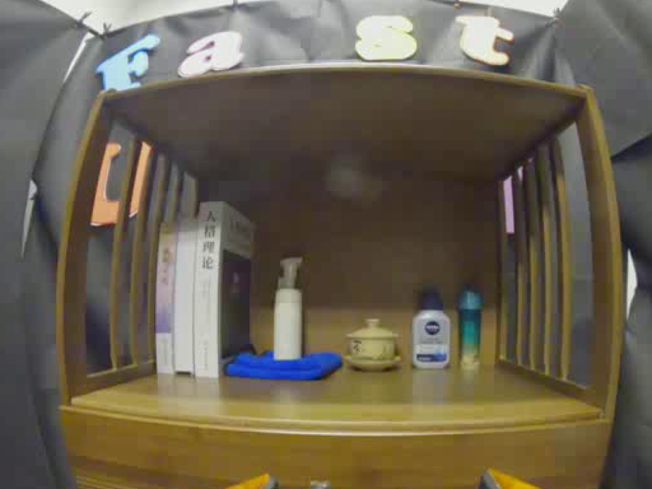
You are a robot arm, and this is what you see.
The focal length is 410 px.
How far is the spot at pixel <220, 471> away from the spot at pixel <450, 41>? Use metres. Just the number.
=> 1.126
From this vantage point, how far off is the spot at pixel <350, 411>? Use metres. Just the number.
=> 0.357
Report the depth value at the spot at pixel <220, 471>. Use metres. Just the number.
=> 0.302
